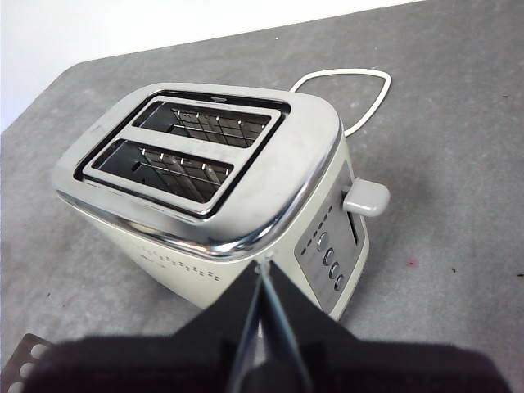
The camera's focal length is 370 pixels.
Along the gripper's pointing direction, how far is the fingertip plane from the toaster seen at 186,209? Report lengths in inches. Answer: Around 4.2 in to go.
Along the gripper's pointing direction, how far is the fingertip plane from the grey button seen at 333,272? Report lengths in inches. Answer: Around 5.2 in to go.
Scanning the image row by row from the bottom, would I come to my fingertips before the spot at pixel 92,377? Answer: No.
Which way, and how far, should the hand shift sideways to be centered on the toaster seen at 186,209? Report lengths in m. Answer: Close to 0.054 m left.
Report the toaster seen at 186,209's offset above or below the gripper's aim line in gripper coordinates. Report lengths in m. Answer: Move 0.024 m down.
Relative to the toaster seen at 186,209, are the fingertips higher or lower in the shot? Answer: In the shot, the fingertips appear lower than the toaster seen at 186,209.
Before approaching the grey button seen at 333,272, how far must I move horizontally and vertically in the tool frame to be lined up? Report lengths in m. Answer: Shift 0.052 m right and 0.089 m down.
